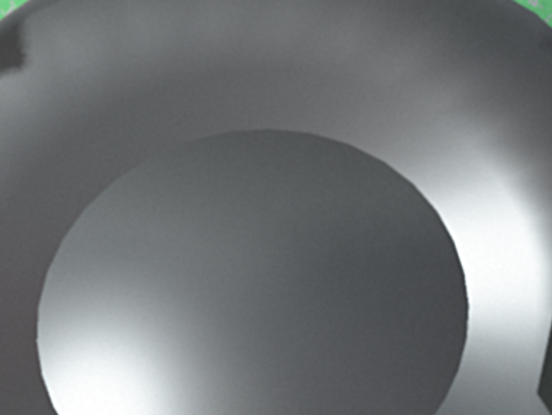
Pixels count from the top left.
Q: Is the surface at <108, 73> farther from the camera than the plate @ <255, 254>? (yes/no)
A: No
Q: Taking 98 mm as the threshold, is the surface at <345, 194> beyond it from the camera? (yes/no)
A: Yes
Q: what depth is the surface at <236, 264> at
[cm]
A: About 17.3 cm.
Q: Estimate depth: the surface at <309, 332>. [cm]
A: Maybe 18.3 cm.
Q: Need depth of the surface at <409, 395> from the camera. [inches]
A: That's 7.6 in.
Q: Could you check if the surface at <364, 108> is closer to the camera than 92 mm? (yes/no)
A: No
